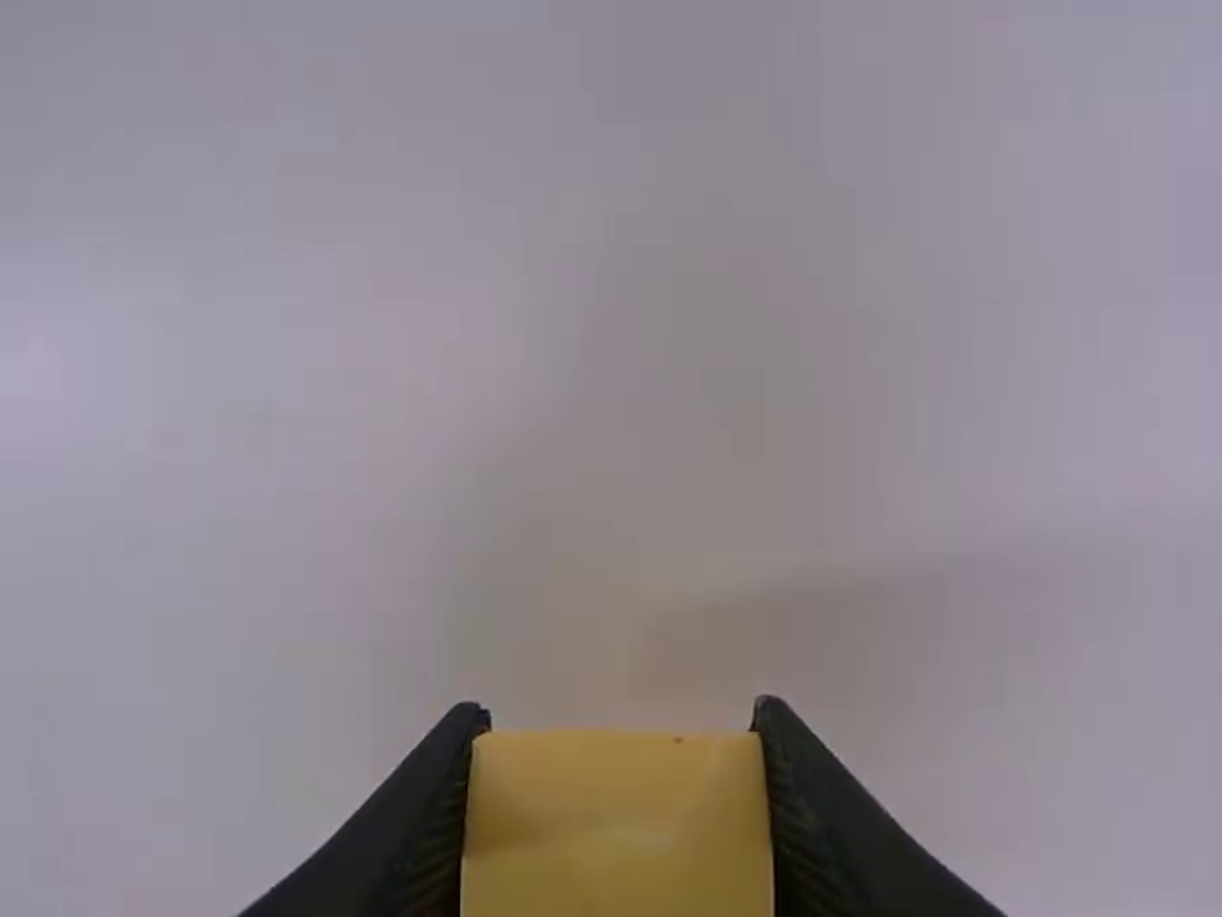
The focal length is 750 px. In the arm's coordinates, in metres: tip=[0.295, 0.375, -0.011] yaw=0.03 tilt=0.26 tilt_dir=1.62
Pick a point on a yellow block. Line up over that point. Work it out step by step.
Yellow block: at (587, 822)
Spot straight below the gripper: (618, 742)
Offset right in the image ≈ -0.003 m
Offset up in the image ≈ 0.002 m
Image right, in the arm's axes = (cos(yaw), sin(yaw)) = (cos(0.03), sin(0.03)) = (1.000, 0.030)
Image up, in the arm's axes = (-sin(yaw), cos(yaw)) = (-0.030, 1.000)
Move = offset right × image right + offset up × image up = -0.003 × (1.000, 0.030) + 0.002 × (-0.030, 1.000) = (-0.003, 0.002) m
Goal = tip + move = (0.295, 0.375) + (-0.003, 0.002) = (0.292, 0.377) m
Length of the move = √((-0.003)² + 0.002²) = 0.004 m
Lined up before the move (within 0.02 m)? 0.004 < 0.02, so yes
